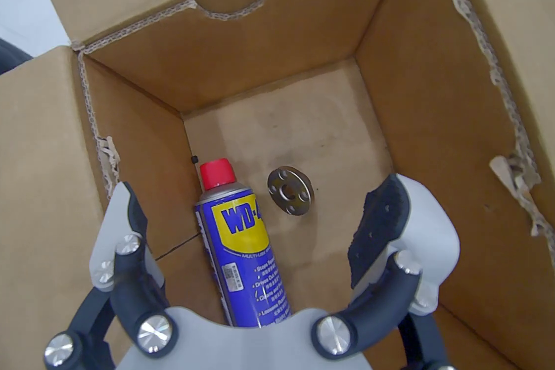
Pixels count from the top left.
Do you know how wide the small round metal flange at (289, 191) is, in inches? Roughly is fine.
2 in.

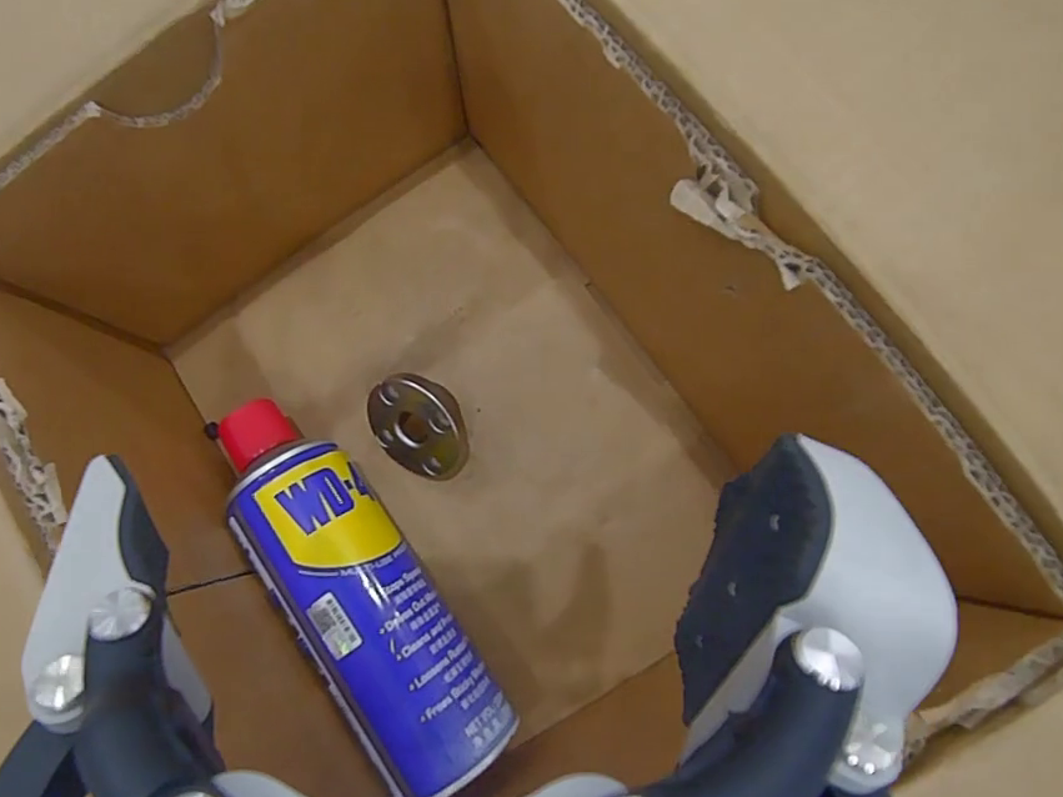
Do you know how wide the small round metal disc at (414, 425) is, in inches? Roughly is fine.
2 in.

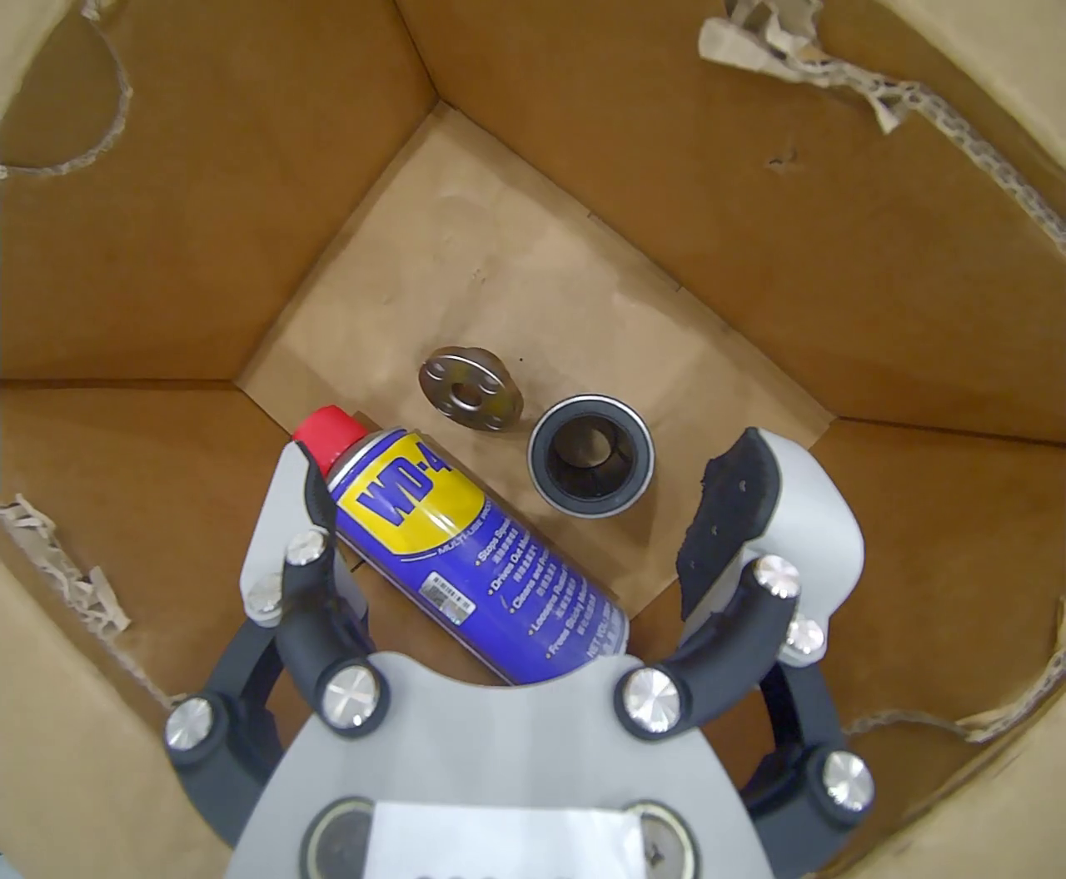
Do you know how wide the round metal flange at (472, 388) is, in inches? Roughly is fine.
2 in.

